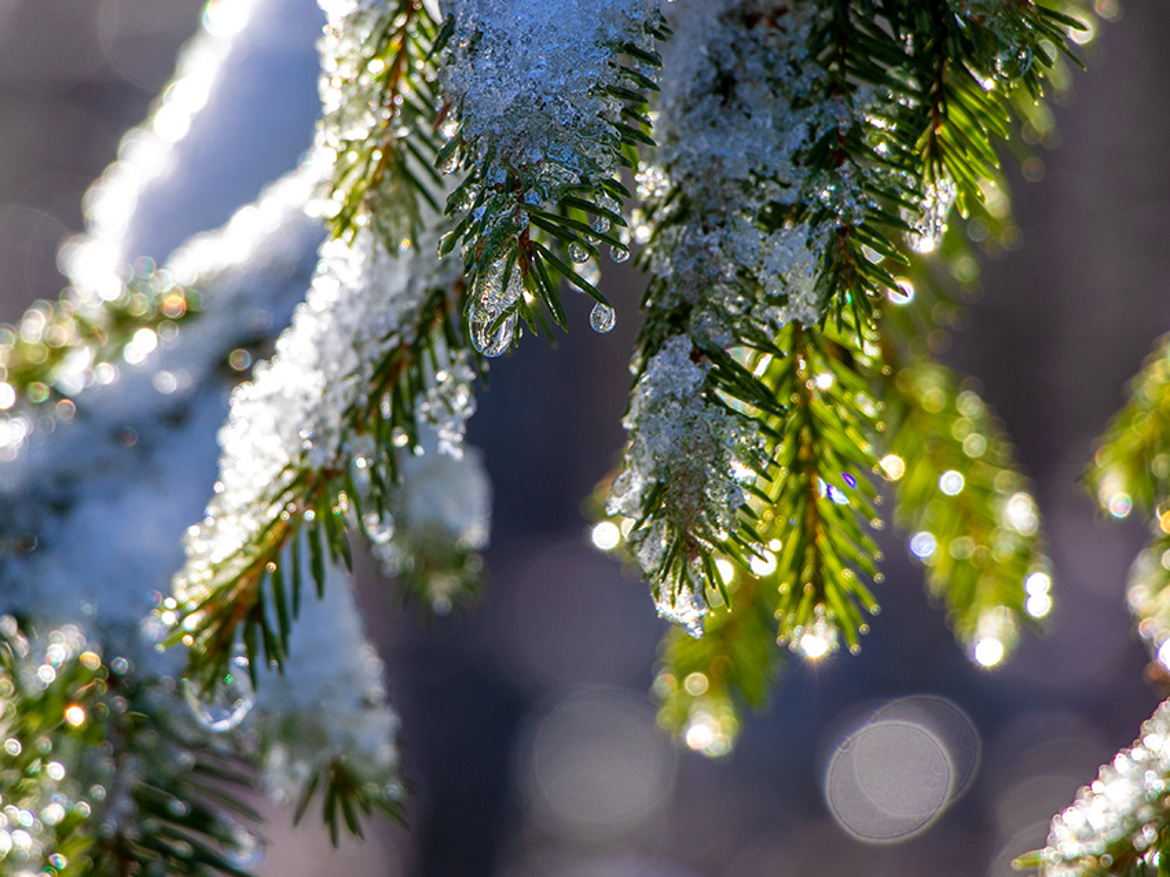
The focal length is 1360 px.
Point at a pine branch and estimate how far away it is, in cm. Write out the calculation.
Pixel: (322, 448)
Edges: (194, 679), (428, 257)
Span in pixels = √((428 − 194)² + (679 − 257)²) = 483 px
Actual span ≈ 9.0 cm
Distance = focal length × actual span ÷ span in pixels = 1360 × 9.0 ÷ 483 = 25.3 cm
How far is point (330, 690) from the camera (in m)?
0.29
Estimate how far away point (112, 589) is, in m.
0.29
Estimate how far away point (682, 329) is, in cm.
22.7
